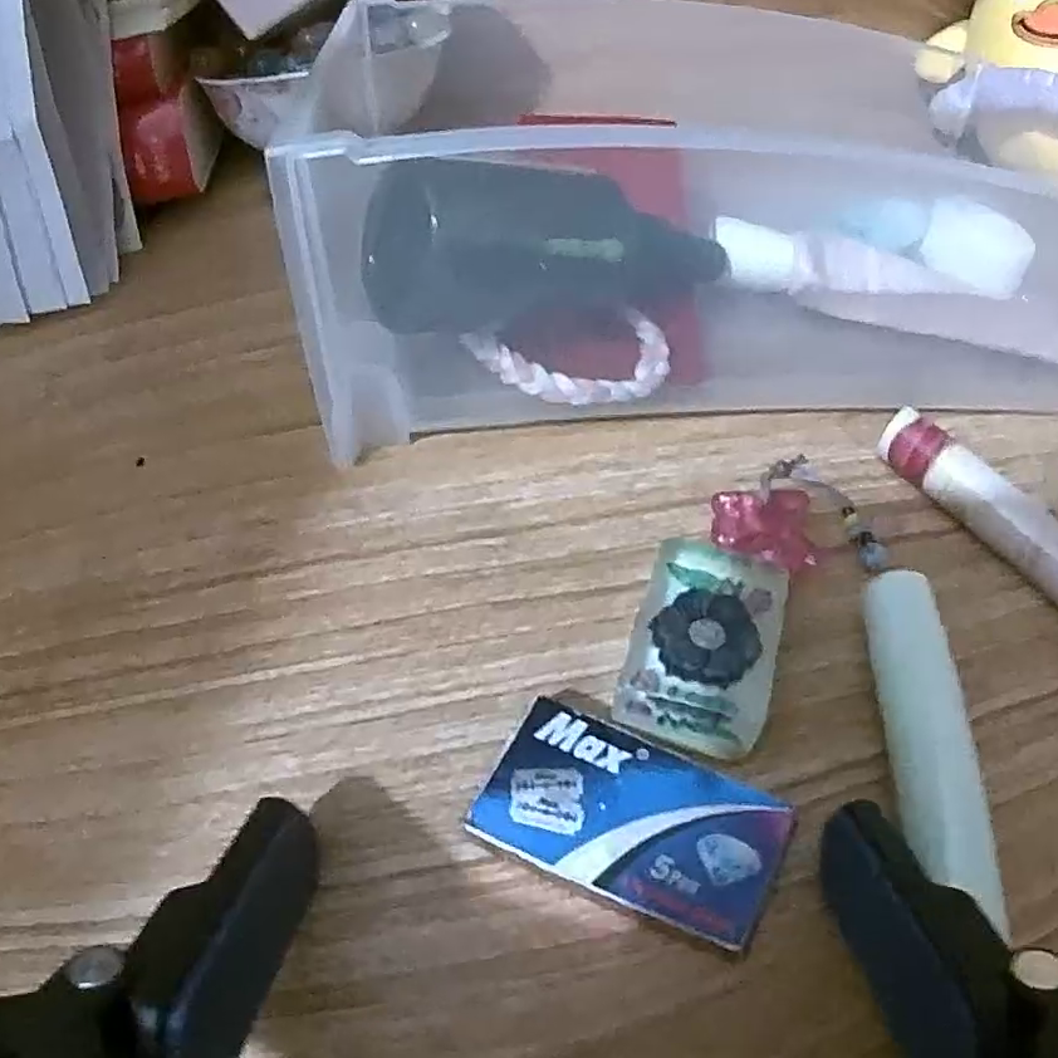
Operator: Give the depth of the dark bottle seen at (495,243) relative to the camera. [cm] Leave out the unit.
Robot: 13.3
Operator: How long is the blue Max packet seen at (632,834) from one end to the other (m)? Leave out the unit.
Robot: 0.048
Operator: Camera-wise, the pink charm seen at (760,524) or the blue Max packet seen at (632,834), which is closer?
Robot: blue Max packet
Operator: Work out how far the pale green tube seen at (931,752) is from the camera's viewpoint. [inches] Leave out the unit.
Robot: 4.6
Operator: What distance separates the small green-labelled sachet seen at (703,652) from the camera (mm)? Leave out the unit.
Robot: 131
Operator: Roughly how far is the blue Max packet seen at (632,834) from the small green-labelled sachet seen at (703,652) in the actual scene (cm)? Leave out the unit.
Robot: 3.4
